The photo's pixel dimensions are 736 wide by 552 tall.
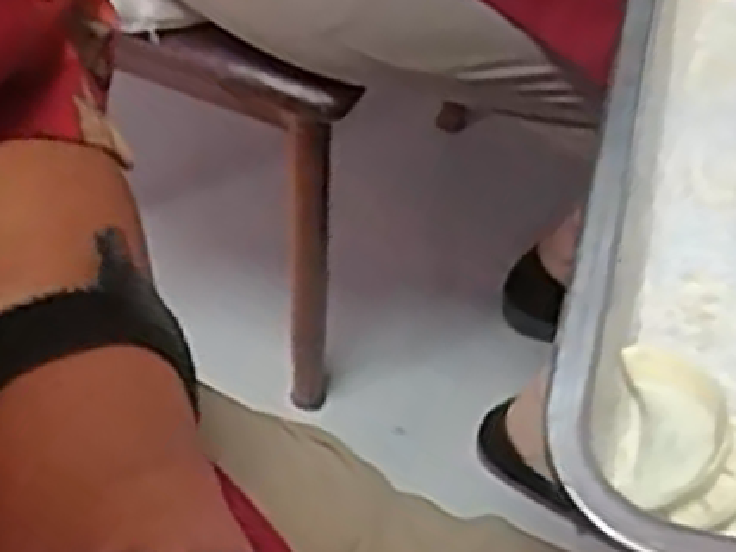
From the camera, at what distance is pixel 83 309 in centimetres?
25.5

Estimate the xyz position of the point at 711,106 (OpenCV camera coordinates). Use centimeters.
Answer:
(13.2, -6.6, 48.0)

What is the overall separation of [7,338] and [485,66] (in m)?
0.456

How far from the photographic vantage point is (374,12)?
2.190 ft

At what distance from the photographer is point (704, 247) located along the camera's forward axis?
1.460 feet

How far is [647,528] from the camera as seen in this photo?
34.0 cm

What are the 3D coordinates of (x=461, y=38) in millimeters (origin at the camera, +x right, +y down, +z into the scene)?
(51, -129, 669)

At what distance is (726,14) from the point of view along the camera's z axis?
0.514 metres

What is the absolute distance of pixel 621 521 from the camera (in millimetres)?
340

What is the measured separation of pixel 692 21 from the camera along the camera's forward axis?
1.664ft

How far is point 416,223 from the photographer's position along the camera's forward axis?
51.03 inches

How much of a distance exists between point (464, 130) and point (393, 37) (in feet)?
1.923

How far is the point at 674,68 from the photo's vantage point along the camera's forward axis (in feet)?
1.583

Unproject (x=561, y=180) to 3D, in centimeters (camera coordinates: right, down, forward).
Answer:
(18.1, -9.1, 117.2)
